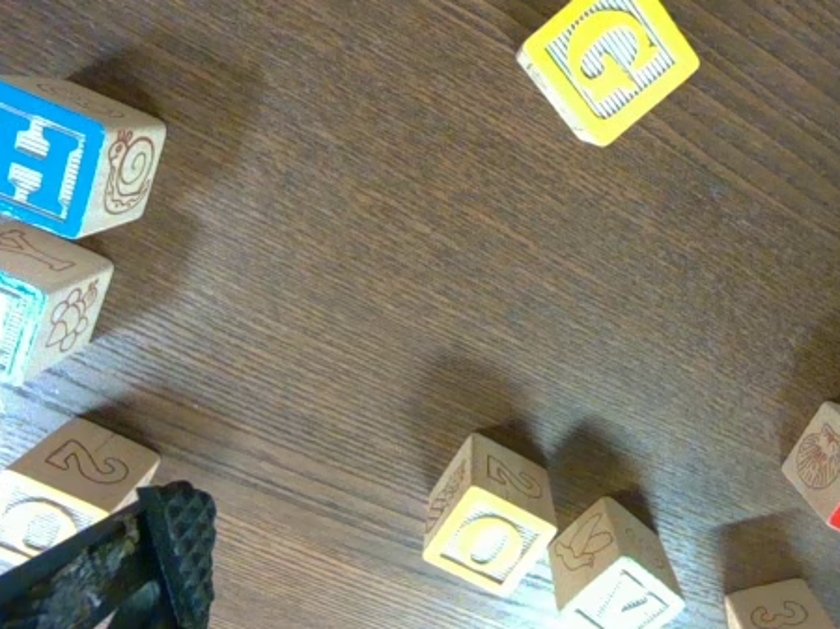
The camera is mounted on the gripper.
In image pixels, stepping by dx = x of the pale block at pixel (75, 476) minus x of the yellow cube at pixel (607, 58) moves you which way, right or left?
Answer: Left
If only the left half of the picture were kept, would the pale block at pixel (75, 476) be cropped out?
Answer: No
To have a horizontal scan of the image reach the yellow cube at pixel (607, 58) only after the blue-faced cube at pixel (10, 286), should it begin at the left or right edge?
Answer: Left
Ranking the objects by how close they appear to the image's bottom edge, closest first, does the pale block at pixel (75, 476) rank above the blue-faced cube at pixel (10, 286)?
Answer: Yes
